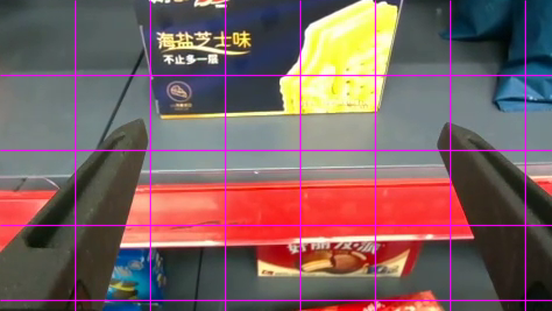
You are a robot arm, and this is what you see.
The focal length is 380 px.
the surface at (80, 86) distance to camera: 14.3 inches
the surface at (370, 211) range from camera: 11.7 inches
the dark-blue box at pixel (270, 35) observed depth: 12.0 inches
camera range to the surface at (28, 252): 3.0 inches
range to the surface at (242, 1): 11.3 inches
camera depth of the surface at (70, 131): 12.3 inches
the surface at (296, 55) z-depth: 12.5 inches
